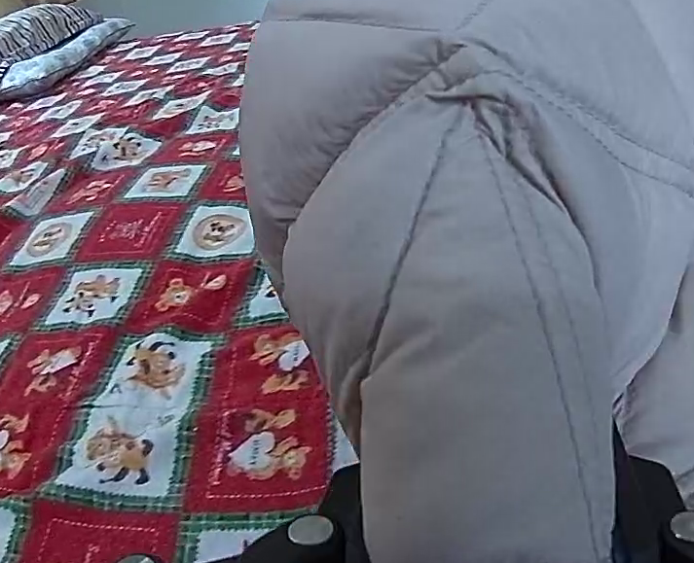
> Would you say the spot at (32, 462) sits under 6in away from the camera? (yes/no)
No.
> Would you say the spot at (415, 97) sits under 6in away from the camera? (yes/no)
Yes.
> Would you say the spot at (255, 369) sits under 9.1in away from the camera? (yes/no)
No.
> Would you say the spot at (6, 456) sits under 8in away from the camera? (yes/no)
No.
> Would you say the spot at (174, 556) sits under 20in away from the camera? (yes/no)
Yes.
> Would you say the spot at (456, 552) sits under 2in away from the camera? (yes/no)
No.
